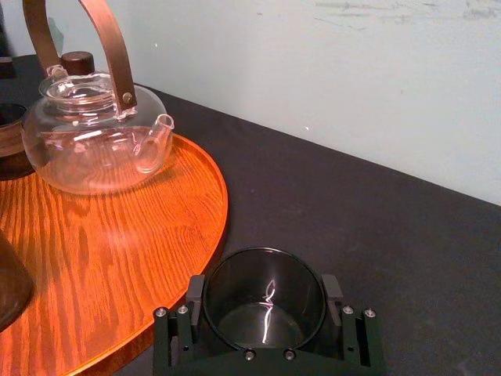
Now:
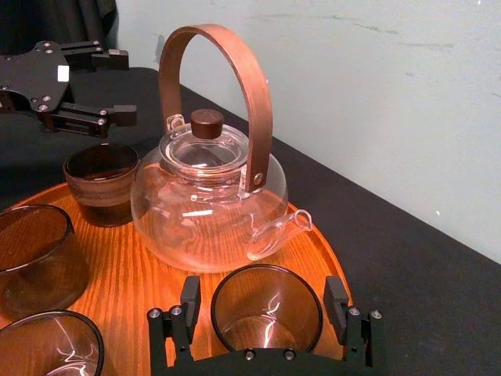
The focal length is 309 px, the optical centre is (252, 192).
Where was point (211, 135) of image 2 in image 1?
[85, 71]
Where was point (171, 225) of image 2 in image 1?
[65, 153]
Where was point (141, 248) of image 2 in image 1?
[44, 188]
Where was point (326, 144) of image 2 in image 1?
[214, 91]
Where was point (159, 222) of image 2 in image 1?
[54, 153]
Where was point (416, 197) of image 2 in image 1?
[288, 119]
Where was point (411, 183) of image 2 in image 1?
[282, 108]
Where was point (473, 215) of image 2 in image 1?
[328, 121]
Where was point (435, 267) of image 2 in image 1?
[302, 164]
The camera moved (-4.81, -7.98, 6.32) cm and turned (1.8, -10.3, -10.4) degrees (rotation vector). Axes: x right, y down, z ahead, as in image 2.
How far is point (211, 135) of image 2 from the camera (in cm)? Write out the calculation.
Match in image 1: (85, 71)
Lens distortion: small
Corrected for the turn = (85, 71) rotated by (-1.8, 10.3, 10.4) degrees = (173, 69)
Disparity in y = 69 − 135 = -66 px
Pixels from centre = 69 − 192 = -123 px
Depth = (focal length × move down − pixels from centre × move ahead) / disparity = (309 × (-7.98) − (-123) × 6.32) / (-66) = (-2465.82 − (-777.36)) / (-66) = -1688.46 / (-66) = 25.6 cm
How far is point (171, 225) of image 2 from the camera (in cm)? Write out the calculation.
Match in image 1: (65, 153)
Lens distortion: small
Corrected for the turn = (65, 153) rotated by (-1.8, 10.3, 10.4) degrees = (143, 140)
Disparity in y = 140 − 225 = -85 px
Pixels from centre = 140 − 192 = -52 px
Depth = (focal length × move down − pixels from centre × move ahead) / disparity = (309 × (-7.98) − (-52) × 6.32) / (-85) = (-2465.82 − (-328.64)) / (-85) = -2137.18 / (-85) = 25.1 cm
